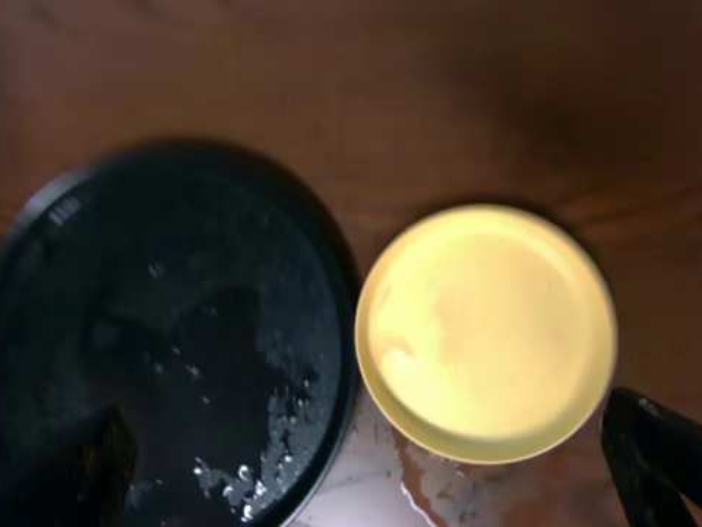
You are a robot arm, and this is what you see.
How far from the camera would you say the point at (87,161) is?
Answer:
18.3 inches
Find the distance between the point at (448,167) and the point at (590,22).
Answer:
6.8 inches
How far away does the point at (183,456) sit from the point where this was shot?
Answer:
15.8 inches
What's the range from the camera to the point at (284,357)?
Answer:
15.7 inches
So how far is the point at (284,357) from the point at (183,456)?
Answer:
4.7 inches
